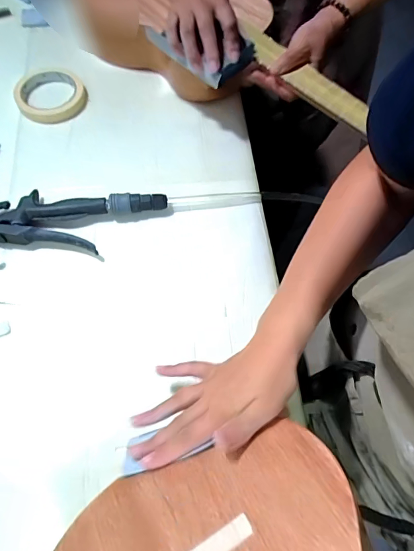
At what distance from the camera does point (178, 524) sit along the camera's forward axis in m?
0.266

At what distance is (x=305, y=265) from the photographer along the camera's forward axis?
0.331 metres

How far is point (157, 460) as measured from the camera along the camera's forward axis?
0.313m

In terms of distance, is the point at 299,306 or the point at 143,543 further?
the point at 299,306

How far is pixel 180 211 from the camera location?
1.628 feet

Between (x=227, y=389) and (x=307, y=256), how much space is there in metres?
0.136

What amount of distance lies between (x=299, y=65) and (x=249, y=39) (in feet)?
0.243

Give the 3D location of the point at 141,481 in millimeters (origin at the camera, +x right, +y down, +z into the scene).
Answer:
(-54, 168, 307)

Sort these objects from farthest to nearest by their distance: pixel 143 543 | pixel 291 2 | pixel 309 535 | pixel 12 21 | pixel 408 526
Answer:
1. pixel 12 21
2. pixel 291 2
3. pixel 408 526
4. pixel 143 543
5. pixel 309 535

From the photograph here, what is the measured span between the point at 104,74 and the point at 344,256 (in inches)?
19.23

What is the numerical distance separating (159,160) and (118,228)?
0.398ft

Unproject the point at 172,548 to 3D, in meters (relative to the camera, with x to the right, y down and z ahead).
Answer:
(-0.023, 0.183, 0.253)

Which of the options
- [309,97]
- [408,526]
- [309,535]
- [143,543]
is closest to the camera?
[309,535]

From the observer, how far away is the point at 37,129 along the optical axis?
0.558 metres

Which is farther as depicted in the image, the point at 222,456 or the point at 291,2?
the point at 291,2

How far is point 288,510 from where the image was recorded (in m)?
0.247

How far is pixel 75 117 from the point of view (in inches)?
21.83

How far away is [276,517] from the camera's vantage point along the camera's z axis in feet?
0.805

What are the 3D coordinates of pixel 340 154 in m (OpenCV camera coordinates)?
(0.296, -0.268, 0.834)

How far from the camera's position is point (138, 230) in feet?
1.610

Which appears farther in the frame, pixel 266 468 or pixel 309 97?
pixel 309 97

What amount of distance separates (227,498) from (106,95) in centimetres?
54.7

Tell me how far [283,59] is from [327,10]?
88 mm
